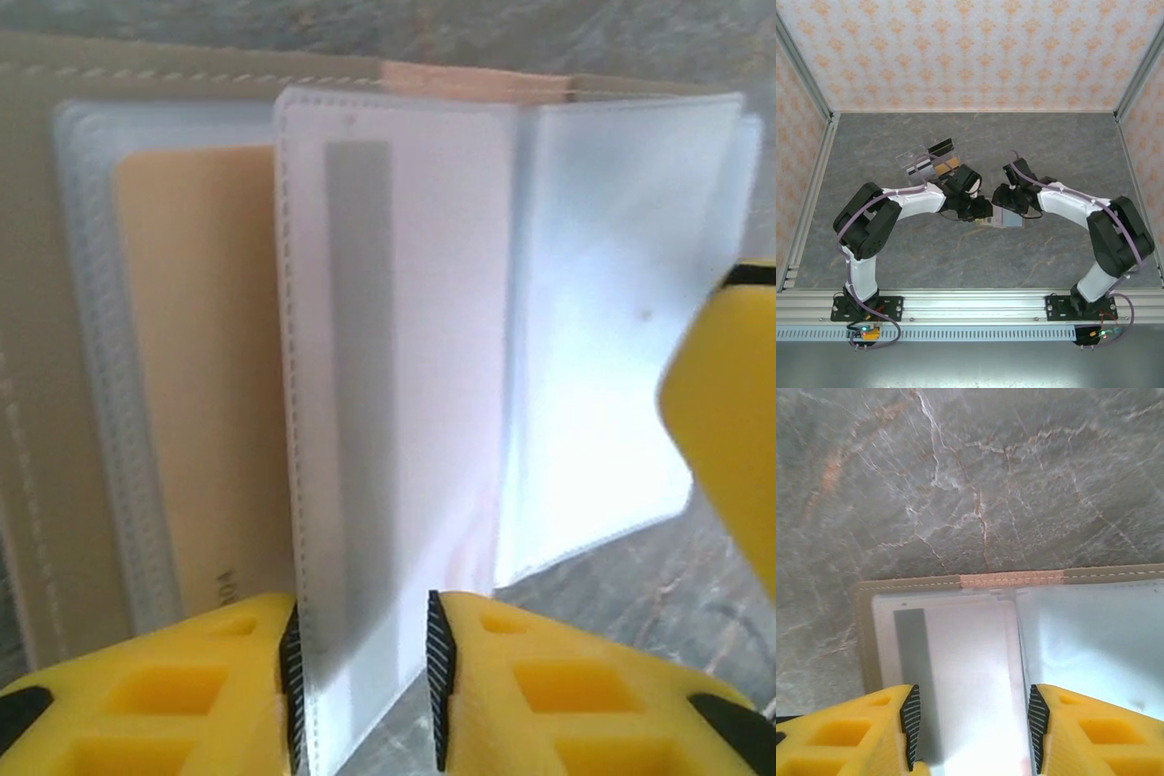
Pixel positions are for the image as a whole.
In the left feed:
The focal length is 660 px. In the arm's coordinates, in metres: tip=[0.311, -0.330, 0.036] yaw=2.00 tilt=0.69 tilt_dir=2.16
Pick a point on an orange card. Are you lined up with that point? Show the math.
Orange card: at (193, 361)
Going straight down, the gripper lands at: (345, 602)
Gap right in the image ≈ -0.014 m
Gap up in the image ≈ 0.038 m
Image right, in the arm's axes = (cos(yaw), sin(yaw)) = (cos(2.00), sin(2.00)) = (-0.416, 0.909)
Image up, in the arm's axes = (-sin(yaw), cos(yaw)) = (-0.909, -0.416)
Move = gap right × image right + gap up × image up = -0.014 × (-0.416, 0.909) + 0.038 × (-0.909, -0.416) = (-0.029, -0.029) m
New position = tip + move = (0.311, -0.330) + (-0.029, -0.029) = (0.282, -0.359) m
Length of the move = √((-0.029)² + (-0.029)²) = 0.041 m
Lined up (within 0.02 m)? 0.041 ≥ 0.02, so no
